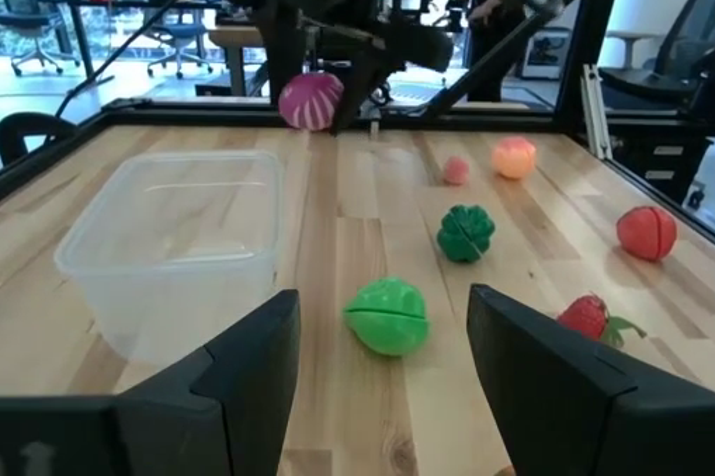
Query: A vertical partition drawn in the image halfway between the round red toy fruit near x=645, y=228 and the dark green toy pepper near x=467, y=223 splits the picture in two. Which part holds the dark green toy pepper near x=467, y=223: right or left?
Result: left
Query: Sweeping across the image from its left edge, which of the dark green toy pepper near x=467, y=223 or the round red toy fruit near x=645, y=228 would the gripper draw level with first?
Result: the dark green toy pepper
